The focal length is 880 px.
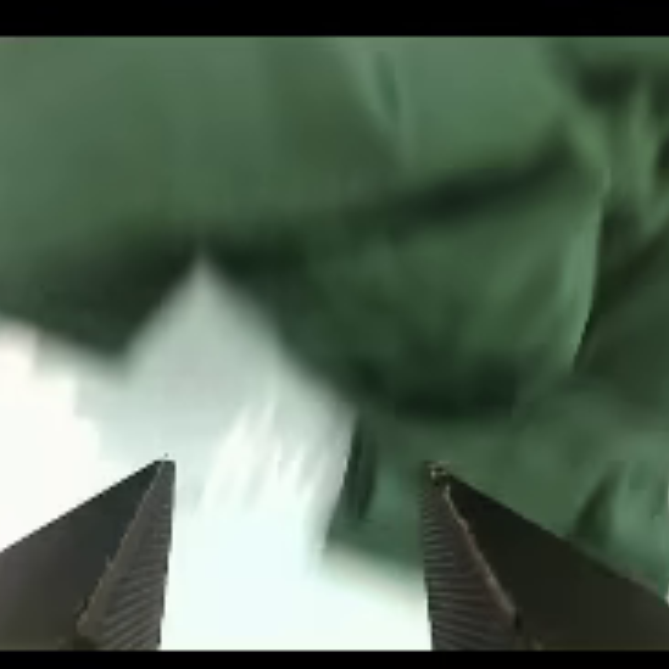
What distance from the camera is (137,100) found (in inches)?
10.86

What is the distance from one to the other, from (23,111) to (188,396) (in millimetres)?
100

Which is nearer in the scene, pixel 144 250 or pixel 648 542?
pixel 144 250

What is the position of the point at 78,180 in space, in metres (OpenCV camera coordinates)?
(-0.078, -0.047, 0.268)

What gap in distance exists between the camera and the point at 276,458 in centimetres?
29.9

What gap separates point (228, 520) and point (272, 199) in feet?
0.36

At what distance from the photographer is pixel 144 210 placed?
0.28 m

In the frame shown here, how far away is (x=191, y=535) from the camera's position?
11.13 inches

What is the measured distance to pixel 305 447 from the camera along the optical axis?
304 mm

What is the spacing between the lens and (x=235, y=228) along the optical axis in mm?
292

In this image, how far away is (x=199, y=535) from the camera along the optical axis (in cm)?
28.4

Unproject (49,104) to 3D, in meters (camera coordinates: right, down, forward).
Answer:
(-0.086, -0.069, 0.264)

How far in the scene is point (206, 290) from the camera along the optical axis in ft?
0.94

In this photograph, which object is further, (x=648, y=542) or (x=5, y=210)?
(x=648, y=542)

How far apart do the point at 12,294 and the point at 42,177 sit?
1.44 inches

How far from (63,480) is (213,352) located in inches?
2.47

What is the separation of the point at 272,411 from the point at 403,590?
0.09 meters

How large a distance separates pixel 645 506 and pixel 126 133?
0.861 ft

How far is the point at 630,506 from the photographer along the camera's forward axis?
37.4 cm

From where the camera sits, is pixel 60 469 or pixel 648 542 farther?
pixel 648 542

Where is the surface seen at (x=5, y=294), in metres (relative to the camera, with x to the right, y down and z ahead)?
(-0.097, -0.012, 0.257)
